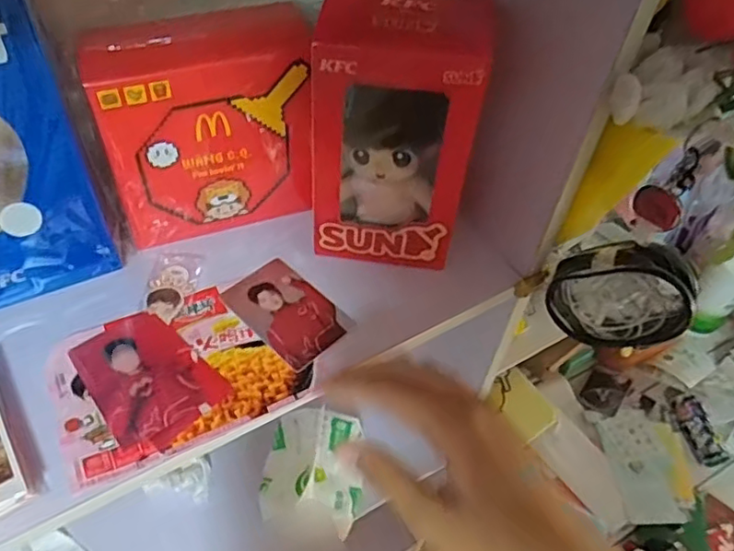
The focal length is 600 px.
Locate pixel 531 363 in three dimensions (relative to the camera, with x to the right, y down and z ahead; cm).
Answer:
(22.3, 12.0, 83.8)

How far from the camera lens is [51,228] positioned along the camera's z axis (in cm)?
40.5

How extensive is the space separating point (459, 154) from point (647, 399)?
658mm

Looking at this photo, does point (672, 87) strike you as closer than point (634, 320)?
Yes

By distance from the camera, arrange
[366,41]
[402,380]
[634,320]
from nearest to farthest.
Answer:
[402,380], [366,41], [634,320]

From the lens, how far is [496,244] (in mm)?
488

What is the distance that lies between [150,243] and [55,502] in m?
0.201

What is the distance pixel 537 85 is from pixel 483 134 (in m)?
0.064

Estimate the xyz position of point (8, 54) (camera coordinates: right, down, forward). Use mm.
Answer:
(-206, -127, 335)

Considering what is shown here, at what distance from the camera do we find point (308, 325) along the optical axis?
0.435 metres

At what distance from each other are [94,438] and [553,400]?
2.159 feet

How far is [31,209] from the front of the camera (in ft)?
1.283

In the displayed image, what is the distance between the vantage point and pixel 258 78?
399 millimetres

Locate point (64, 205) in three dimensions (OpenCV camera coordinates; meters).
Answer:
(-0.207, -0.048, 0.401)

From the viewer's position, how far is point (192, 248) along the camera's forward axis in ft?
1.551

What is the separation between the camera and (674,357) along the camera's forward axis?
93.0 centimetres

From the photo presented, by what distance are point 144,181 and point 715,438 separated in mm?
811

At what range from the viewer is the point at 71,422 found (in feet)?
1.226

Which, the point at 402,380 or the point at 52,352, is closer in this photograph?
the point at 402,380

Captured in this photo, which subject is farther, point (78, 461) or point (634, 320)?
point (634, 320)

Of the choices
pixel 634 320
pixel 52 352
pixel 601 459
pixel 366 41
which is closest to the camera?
pixel 366 41

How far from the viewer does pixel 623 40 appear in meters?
0.331
